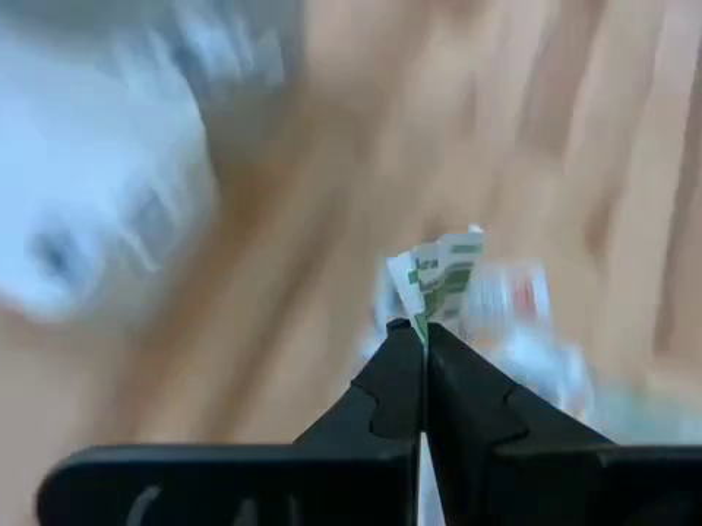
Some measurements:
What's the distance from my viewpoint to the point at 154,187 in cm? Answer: 31.7
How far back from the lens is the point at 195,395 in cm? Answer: 27.7
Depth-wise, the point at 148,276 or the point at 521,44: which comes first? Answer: point at 148,276
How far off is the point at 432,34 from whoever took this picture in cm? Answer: 39.4
